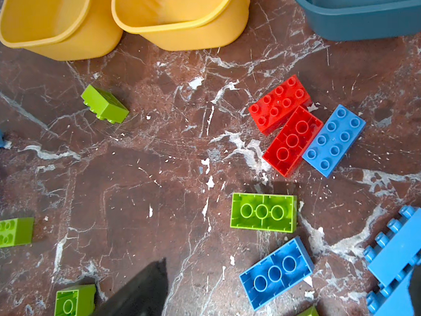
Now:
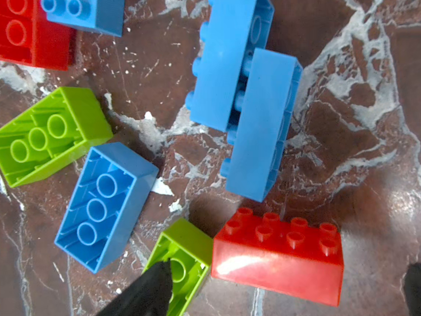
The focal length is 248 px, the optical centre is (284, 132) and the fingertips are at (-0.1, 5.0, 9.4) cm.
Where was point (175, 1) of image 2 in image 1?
[369, 181]
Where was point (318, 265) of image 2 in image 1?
out of view
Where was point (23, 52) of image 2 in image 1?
[280, 164]
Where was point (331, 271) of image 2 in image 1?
out of view
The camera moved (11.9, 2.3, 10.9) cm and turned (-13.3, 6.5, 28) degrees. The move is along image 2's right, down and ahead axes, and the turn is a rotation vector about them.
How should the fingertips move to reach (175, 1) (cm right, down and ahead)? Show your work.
Same point in image 1: (369, 181)
Lens distortion: small
With the camera's turn undone = (369, 181) rotated by (13.3, -6.5, -28) degrees = (338, 87)
Shift in x = 338 - 175 = 163 px
Pixels from centre = 338 - 284 = 54 px
Depth = (focal length × move right - pixels from centre × move ahead) / shift = (248 × 11.9 - 54 × 10.9) / 163 = (2951.2 - 588.6) / 163 = 2362.6 / 163 = 14.5 cm
Right of the camera ≈ -6.4 cm
Down from the camera ≈ -7.2 cm
Offset = (right, down, depth) - fingertips = (-6.4, -7.2, 14.5) - (-0.1, 5.0, 9.4) = (-6.3, -12.2, 5.1) cm
Is that point where the fingertips would close? no
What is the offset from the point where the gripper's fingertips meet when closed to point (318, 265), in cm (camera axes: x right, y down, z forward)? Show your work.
Same point in image 1: out of view, so can't triangulate
Estimated depth ≈ 11.5 cm
Right of the camera ≈ 1.6 cm
Down from the camera ≈ 5.8 cm
Offset = (right, down, depth) - fingertips = (1.6, 5.8, 11.5) - (-0.1, 5.0, 9.4) = (1.7, 0.8, 2.1) cm
Is that point where the fingertips would close? no
